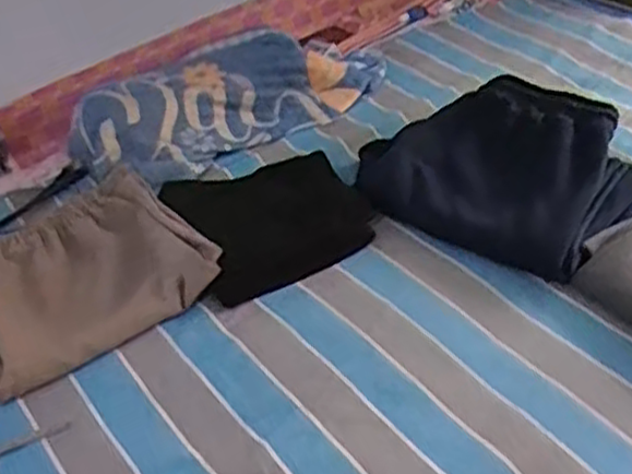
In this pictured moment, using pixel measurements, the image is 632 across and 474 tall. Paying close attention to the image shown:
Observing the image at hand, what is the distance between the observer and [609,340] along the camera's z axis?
825mm

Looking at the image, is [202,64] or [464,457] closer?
[464,457]

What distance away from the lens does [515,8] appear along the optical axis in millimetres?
1397

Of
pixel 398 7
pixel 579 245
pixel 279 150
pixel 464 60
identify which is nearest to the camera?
pixel 579 245

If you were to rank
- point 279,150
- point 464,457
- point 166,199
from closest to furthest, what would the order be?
point 464,457 → point 166,199 → point 279,150

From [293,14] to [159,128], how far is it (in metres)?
0.417

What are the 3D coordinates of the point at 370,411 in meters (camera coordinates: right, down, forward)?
(0.054, 0.173, 0.803)

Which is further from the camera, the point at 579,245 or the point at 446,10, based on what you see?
the point at 446,10

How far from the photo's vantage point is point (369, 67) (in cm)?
129.1

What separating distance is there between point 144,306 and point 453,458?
0.372m

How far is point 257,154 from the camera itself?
110.3 centimetres

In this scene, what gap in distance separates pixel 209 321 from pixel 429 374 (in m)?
0.248

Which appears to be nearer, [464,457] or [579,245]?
[464,457]

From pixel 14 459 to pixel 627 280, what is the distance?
0.650 meters

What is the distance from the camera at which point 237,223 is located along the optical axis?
3.185 ft

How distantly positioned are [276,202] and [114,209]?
8.11 inches

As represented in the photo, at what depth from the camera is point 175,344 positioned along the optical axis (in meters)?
0.841

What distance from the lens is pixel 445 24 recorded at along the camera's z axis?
1386 millimetres

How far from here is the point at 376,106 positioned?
1233 mm

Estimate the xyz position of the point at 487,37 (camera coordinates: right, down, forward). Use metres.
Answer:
(0.282, -0.328, 1.325)

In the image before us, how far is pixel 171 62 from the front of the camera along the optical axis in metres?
1.227

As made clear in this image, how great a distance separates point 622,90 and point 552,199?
35.0 cm

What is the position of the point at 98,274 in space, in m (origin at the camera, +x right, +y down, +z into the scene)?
(-0.263, 0.046, 0.982)
